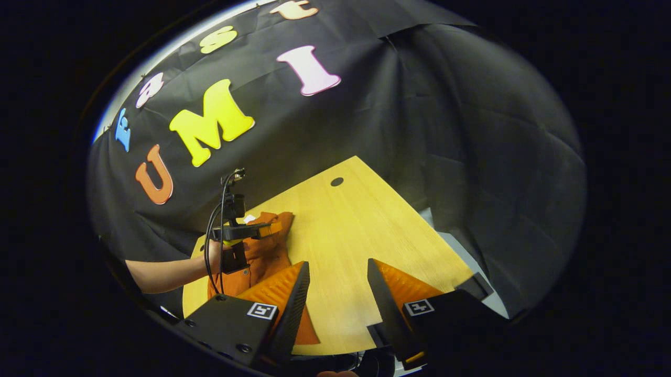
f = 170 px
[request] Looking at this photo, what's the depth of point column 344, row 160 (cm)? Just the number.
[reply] 83.4
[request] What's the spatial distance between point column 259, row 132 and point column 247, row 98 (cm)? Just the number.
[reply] 18.2
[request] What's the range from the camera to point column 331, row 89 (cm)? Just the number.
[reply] 59.7
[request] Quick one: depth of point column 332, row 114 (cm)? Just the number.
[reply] 67.1
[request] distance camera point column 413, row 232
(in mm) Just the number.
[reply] 398
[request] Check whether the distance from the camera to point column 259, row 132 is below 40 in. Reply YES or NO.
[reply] YES
